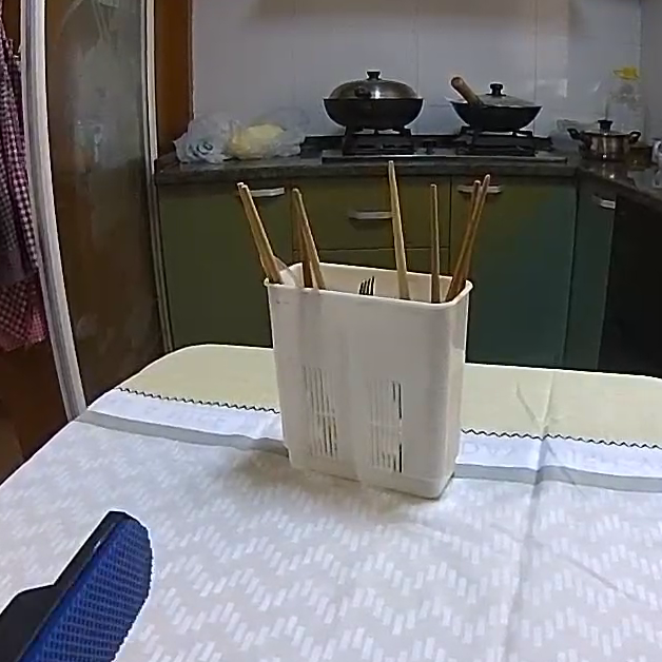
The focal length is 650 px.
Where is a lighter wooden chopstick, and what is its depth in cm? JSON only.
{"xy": [403, 280], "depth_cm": 47.7}
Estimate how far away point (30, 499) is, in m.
0.457
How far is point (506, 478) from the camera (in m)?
0.508
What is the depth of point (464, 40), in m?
2.202
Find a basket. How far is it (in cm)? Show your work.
Position in the image: (368, 371)
Endpoints: (354, 478), (370, 268)
Apparent size = sqrt((370 - 354)^2 + (478 - 268)^2) = 211 px
Actual size: about 16.2 cm
Depth = focal length * actual size / apparent size = 650 * 16.2 / 211 = 49.9 cm
